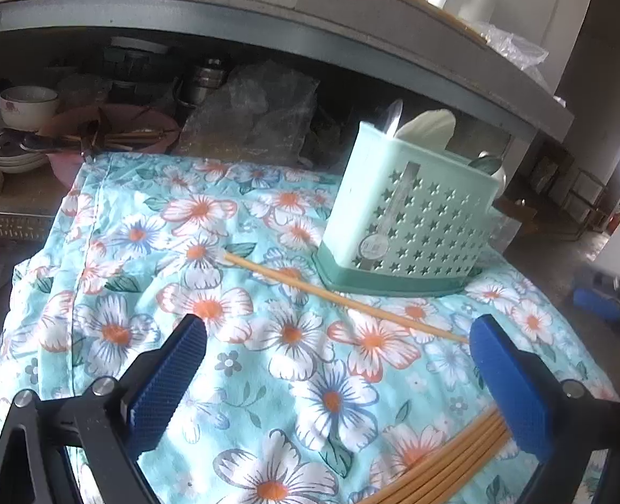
Question: How much distance separates the camera from the point at column 537, row 100? [centimetres] No need to be exact. Reply in plain English.
Answer: The z-distance from the camera to the point at column 537, row 100 is 42 cm.

Question: How much distance separates the camera from the point at column 464, row 344? [centimetres] No need to be exact. Reply in plain English.
Answer: The z-distance from the camera to the point at column 464, row 344 is 27 cm.

Question: How much distance separates the camera from the point at column 209, row 249? [centimetres] No need to be exact. Reply in plain English.
Answer: The z-distance from the camera to the point at column 209, row 249 is 27 cm.

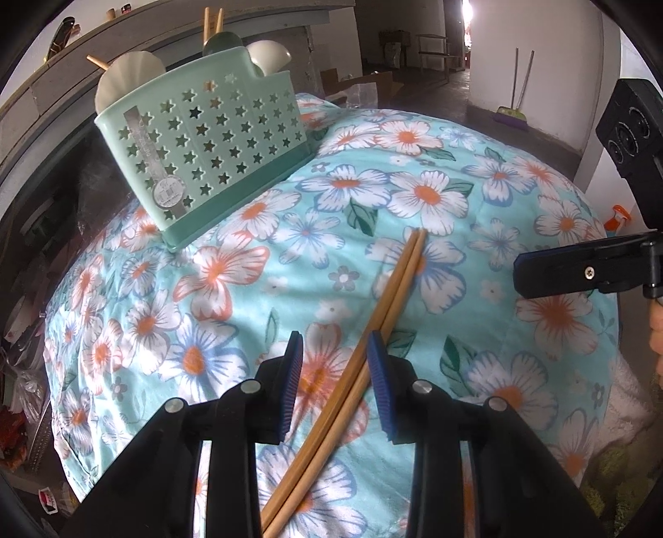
Question: How much distance separates the camera from the point at column 270, row 105? [centimetres] No need to be exact. Reply in plain English.
Answer: The z-distance from the camera to the point at column 270, row 105 is 19 cm.

Question: How much distance separates the camera from the point at column 399, row 150? [centimetres] No need to be exact. Reply in plain English.
Answer: The z-distance from the camera to the point at column 399, row 150 is 22 cm.

Question: How much distance separates the camera from the point at column 151, row 312? [centimetres] No need to be exact. Reply in plain English.
Answer: The z-distance from the camera to the point at column 151, row 312 is 15 cm.

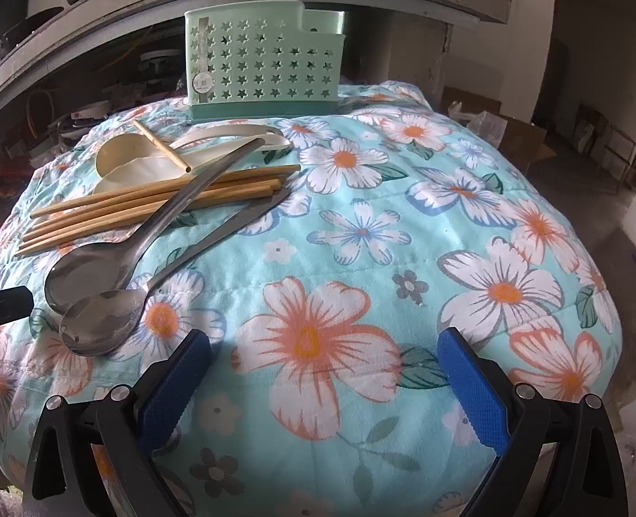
Question: How much distance separates the camera from the point at column 395, row 56? [centimetres] No need to be exact. Reply in plain English.
Answer: The z-distance from the camera to the point at column 395, row 56 is 42 cm.

Question: How much distance separates the camera from the point at column 365, row 360? [centimetres] No need to be exact. Reply in plain English.
Answer: The z-distance from the camera to the point at column 365, row 360 is 10 cm.

Question: How much distance separates the camera from the point at column 213, row 85? [centimetres] No need to be exact. Reply in plain English.
Answer: The z-distance from the camera to the point at column 213, row 85 is 25 cm.

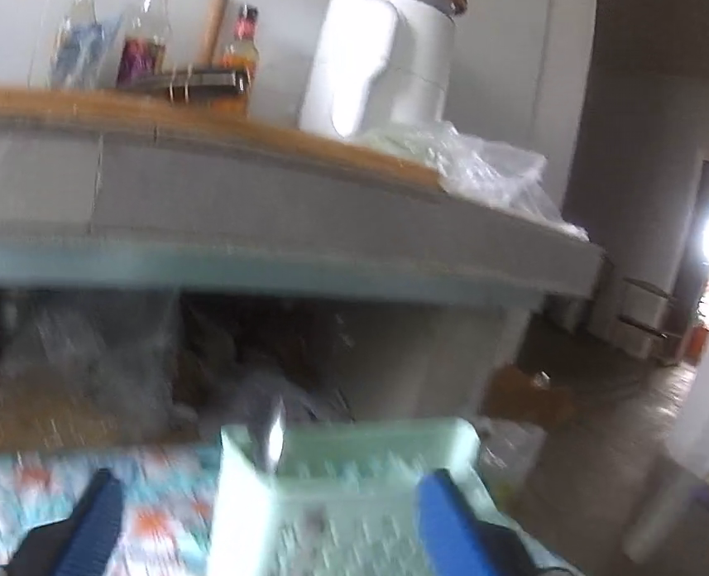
Question: How much distance separates the camera from the point at column 39, row 389? [centimetres] No need to be exact. Reply in plain English.
Answer: The z-distance from the camera to the point at column 39, row 389 is 44 cm.

Question: How much distance separates the camera from the point at column 569, row 312? [centimetres] No need to be exact. Reply in plain English.
Answer: The z-distance from the camera to the point at column 569, row 312 is 414 cm.

Question: How much distance separates the camera from the point at column 141, row 29? [centimetres] No need to be exact. Reply in plain English.
Answer: The z-distance from the camera to the point at column 141, row 29 is 59 cm.

